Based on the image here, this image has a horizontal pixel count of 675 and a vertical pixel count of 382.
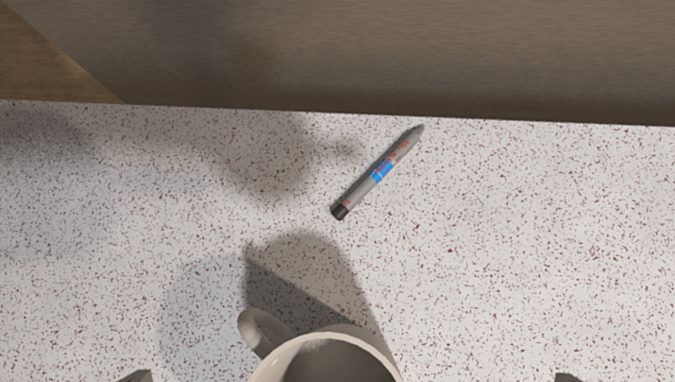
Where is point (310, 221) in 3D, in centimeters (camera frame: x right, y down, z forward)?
(-2.3, 2.7, 30.5)

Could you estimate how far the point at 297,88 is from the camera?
0.805 metres

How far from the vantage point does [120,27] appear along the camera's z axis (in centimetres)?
68.1

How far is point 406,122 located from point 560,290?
7.49 inches

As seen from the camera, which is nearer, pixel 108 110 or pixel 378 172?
pixel 378 172

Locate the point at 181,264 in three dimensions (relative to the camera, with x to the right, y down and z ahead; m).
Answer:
(-0.134, 0.064, 0.304)

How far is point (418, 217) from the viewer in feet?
0.975

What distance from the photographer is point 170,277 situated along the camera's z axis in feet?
0.989

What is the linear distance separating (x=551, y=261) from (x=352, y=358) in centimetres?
17.7

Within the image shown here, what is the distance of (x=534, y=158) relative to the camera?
11.97 inches

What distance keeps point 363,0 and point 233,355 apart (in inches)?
20.94

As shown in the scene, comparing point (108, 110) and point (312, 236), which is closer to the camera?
point (312, 236)

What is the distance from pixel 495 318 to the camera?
10.45 inches

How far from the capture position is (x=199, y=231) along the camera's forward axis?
312 mm

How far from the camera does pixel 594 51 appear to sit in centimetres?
60.6

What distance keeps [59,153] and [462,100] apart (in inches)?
28.35
